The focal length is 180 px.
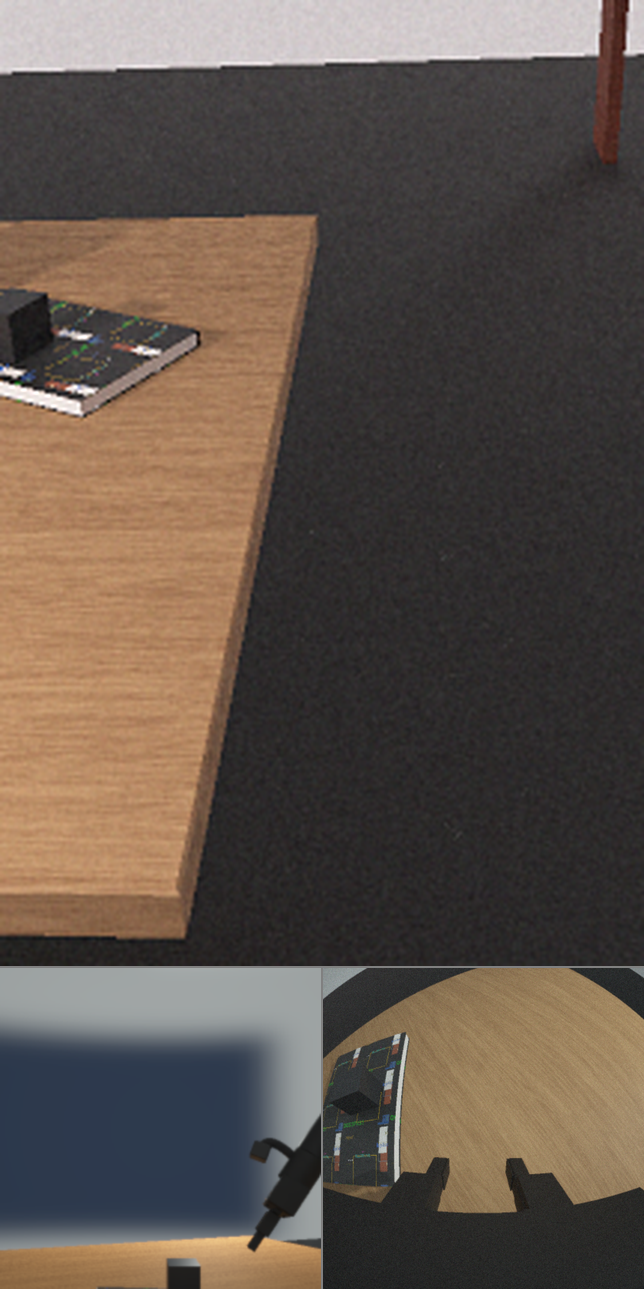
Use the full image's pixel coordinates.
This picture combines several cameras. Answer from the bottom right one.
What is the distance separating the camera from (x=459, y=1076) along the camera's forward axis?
206mm

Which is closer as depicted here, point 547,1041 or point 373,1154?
point 373,1154

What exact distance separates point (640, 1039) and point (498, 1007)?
27.5 cm

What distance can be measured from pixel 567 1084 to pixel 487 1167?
5.24 inches

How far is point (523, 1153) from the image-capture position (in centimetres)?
17.5

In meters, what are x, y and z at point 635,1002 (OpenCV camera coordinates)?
(1.904, -1.444, 1.202)

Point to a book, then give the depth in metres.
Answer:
(368, 1131), 0.177 metres

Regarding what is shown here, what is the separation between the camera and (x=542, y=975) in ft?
0.909

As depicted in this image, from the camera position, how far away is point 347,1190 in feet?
0.563

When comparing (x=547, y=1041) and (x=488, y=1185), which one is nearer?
(x=488, y=1185)

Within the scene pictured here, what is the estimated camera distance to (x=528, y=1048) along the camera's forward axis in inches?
8.36

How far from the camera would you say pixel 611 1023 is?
224 mm

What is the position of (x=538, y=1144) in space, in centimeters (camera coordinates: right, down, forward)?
(5.6, 1.7, 17.6)

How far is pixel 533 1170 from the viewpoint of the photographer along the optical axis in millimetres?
169

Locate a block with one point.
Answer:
(356, 1090)

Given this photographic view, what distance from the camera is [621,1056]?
20.2 centimetres

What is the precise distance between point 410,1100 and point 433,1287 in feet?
0.664

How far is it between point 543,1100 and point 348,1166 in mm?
239
